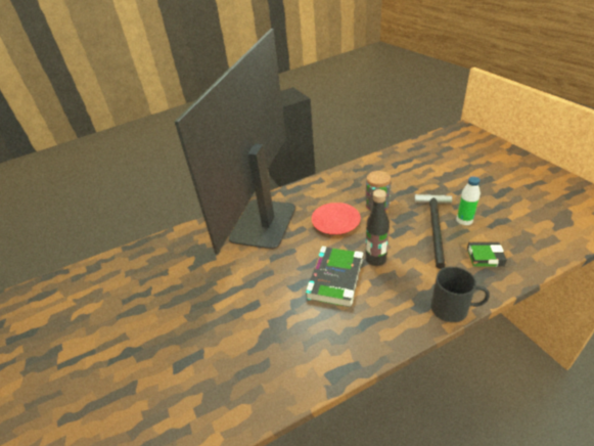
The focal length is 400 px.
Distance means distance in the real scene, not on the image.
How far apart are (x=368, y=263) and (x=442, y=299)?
0.25m

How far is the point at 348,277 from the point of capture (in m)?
1.07

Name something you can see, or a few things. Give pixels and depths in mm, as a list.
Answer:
- book (334,276): 1081 mm
- jar (377,183): 1235 mm
- box (487,254): 1096 mm
- plate (335,218): 1297 mm

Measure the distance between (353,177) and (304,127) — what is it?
1.26 metres

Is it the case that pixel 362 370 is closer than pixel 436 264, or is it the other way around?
pixel 362 370

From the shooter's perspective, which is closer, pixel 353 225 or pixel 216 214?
pixel 216 214

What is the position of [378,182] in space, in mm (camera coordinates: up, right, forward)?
(123, 249, 1238)

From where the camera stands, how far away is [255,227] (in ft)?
4.22

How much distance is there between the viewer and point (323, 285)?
1061mm

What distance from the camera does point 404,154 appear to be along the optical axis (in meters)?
1.55

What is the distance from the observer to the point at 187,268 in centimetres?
118.9

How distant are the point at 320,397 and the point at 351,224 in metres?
0.55

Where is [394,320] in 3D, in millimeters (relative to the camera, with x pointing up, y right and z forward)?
(-238, 237, 994)

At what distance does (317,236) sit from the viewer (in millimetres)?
1245

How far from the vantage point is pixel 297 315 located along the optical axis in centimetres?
102.9

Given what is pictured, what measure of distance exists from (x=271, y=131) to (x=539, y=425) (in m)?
1.48

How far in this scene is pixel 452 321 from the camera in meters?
0.97
